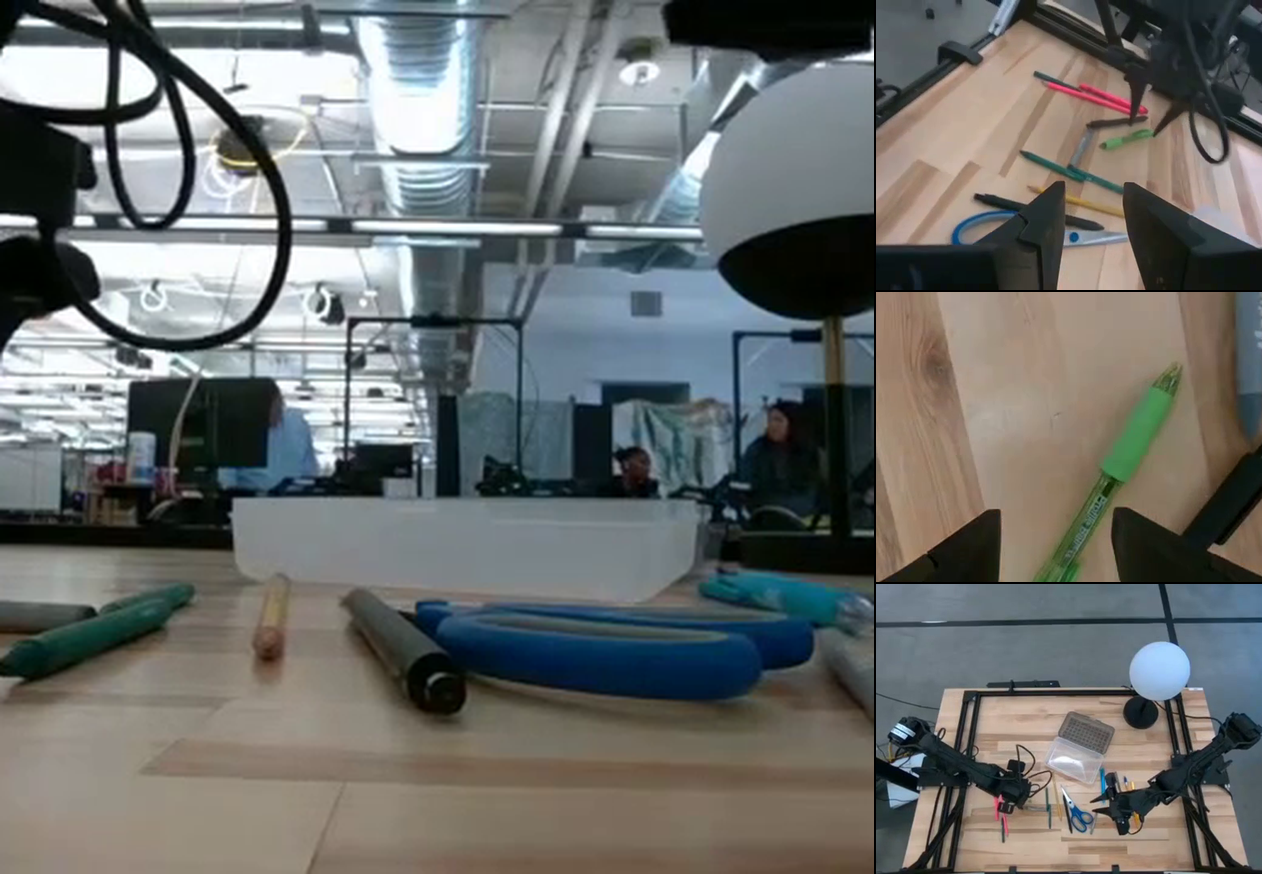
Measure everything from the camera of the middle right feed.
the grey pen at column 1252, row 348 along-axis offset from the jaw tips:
3.2 centimeters
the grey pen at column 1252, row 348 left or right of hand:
right
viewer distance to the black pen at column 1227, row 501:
12.7 centimeters
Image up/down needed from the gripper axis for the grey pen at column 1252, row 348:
up
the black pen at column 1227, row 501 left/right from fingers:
6.1 centimeters right
